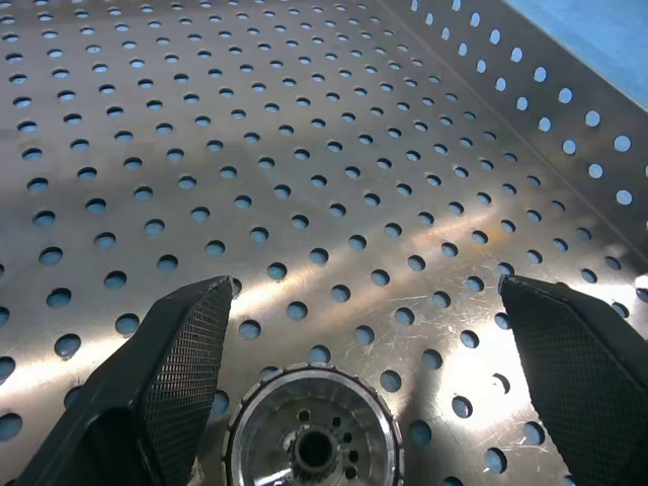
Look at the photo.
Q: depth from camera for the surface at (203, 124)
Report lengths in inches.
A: Close to 7.3 in.
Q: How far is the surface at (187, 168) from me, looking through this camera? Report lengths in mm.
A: Estimated at 167 mm.
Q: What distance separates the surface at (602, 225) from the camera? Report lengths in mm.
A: Close to 182 mm.
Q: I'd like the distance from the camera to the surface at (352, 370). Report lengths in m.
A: Its depth is about 0.131 m.
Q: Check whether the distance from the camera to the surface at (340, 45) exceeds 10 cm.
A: Yes.
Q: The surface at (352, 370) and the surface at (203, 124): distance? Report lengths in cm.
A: It comes to 12.9 cm.
